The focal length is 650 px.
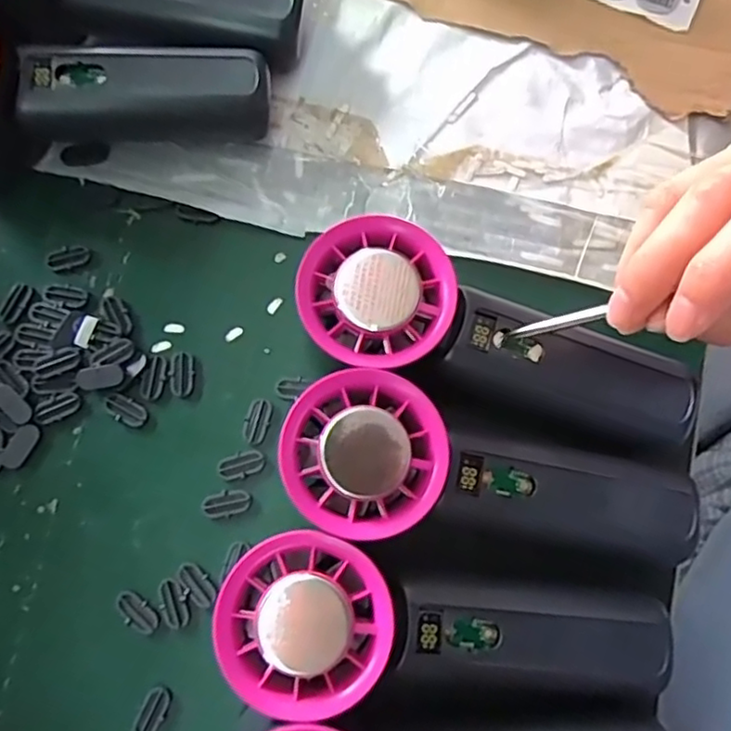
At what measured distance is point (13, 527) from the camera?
0.873 feet

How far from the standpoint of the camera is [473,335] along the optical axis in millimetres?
243

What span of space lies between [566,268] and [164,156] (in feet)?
0.627

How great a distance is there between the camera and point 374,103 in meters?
0.305

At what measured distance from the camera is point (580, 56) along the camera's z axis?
31.2 centimetres

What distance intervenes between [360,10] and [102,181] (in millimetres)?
149

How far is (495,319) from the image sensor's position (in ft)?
0.807

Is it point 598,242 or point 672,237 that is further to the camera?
point 598,242

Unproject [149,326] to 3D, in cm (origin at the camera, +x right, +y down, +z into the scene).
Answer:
(-9.5, -1.7, 28.6)

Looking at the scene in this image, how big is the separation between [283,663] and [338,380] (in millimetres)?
93

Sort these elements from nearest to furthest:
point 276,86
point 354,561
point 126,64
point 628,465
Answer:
point 354,561, point 628,465, point 126,64, point 276,86

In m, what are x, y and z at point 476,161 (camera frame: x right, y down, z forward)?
(0.051, -0.094, 0.299)

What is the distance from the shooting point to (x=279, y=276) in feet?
0.952

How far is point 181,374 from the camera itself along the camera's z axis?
278 millimetres

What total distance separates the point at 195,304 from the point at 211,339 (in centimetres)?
1.8

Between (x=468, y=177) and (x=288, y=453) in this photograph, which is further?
(x=468, y=177)

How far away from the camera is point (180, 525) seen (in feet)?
0.875

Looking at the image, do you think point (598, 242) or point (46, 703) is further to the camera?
point (598, 242)

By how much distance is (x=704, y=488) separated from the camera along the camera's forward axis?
344mm

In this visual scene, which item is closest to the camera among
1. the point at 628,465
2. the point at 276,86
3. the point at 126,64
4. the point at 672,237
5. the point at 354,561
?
the point at 672,237

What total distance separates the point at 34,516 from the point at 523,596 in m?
0.197

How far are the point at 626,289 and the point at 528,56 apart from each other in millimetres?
168

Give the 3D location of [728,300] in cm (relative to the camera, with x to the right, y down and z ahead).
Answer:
(9.8, -1.8, 17.5)
